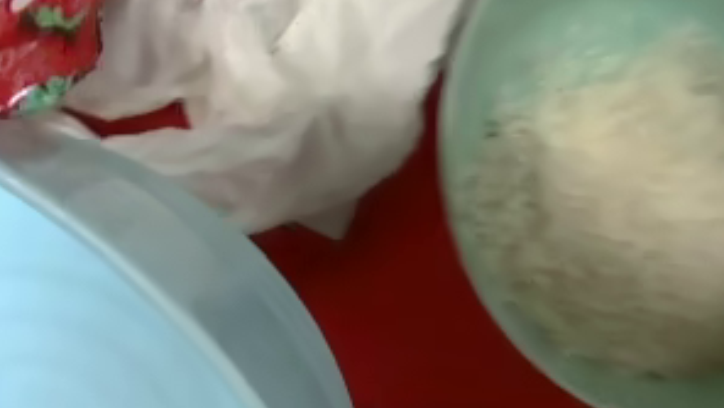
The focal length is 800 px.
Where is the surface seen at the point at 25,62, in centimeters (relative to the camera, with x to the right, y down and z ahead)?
(-7.4, -3.1, 17.6)

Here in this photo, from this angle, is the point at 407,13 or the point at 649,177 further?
the point at 649,177

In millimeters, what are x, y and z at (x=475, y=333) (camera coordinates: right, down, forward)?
(30, 34, 208)

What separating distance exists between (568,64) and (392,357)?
0.088 m

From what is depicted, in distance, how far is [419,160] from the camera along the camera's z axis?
0.690 ft

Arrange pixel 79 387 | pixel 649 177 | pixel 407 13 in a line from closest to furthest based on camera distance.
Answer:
pixel 79 387
pixel 407 13
pixel 649 177

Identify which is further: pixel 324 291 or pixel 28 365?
pixel 324 291

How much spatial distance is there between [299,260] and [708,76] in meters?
0.117

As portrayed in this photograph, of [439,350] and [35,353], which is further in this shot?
[439,350]

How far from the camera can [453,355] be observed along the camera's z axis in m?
0.207

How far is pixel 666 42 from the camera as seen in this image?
0.207m

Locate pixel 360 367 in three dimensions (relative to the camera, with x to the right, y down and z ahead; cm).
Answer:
(0.0, 4.3, 20.5)

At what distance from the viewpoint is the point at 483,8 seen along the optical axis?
168 millimetres

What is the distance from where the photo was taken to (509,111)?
200mm

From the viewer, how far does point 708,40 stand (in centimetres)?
20.6

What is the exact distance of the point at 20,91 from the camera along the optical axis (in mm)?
175

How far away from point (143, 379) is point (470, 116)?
0.103 metres

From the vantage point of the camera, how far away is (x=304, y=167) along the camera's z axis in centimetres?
18.7

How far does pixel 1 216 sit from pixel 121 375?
2.8cm

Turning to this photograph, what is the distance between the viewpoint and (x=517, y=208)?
0.649ft

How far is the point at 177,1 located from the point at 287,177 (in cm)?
4.8

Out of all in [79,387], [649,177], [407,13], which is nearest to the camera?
[79,387]
